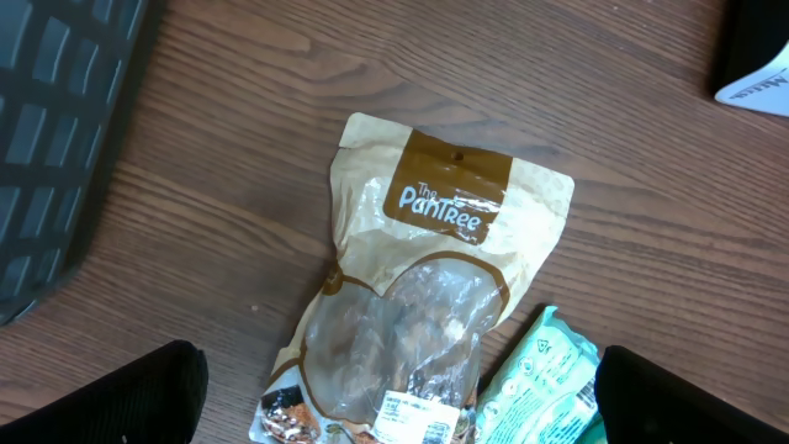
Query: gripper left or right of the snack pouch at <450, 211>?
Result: left
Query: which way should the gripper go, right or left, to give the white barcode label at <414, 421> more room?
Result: left
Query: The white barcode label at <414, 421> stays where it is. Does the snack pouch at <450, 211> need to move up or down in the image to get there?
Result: down
